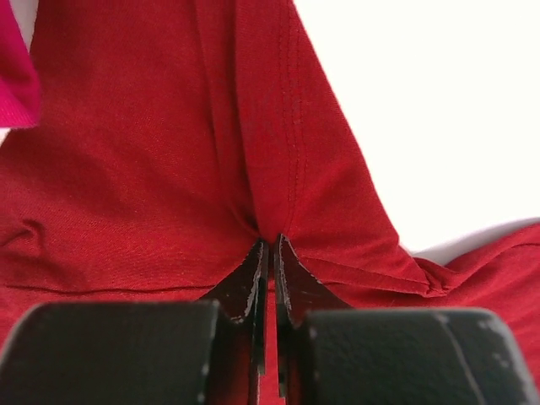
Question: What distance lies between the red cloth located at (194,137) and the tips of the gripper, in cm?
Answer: 5.7 centimetres

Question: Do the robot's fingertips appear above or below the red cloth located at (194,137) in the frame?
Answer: below

